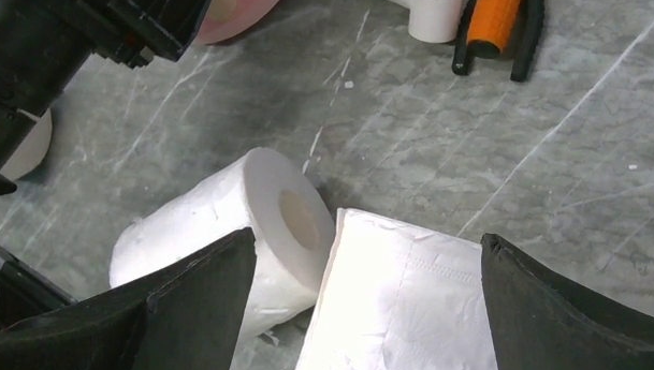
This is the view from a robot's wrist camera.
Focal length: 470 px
the spot at pixel (397,8) to the upright white roll seen at (413,348) dist (cm): 26.0
the spot at pixel (222,162) to the spot at pixel (96,117) dist (cm): 17.4
the spot at pixel (59,45) to the spot at pixel (189,172) dist (cm): 15.6
the spot at pixel (213,146) to the spot at pixel (221,121) dist (cm): 2.2
the upright white roll seen at (413,348) depth estimate (cm): 18.7
the spot at pixel (221,121) range from camera (cm): 41.0
sensor-to-spot at pixel (96,117) distance (cm): 48.9
depth of the spot at pixel (397,8) (cm): 35.0
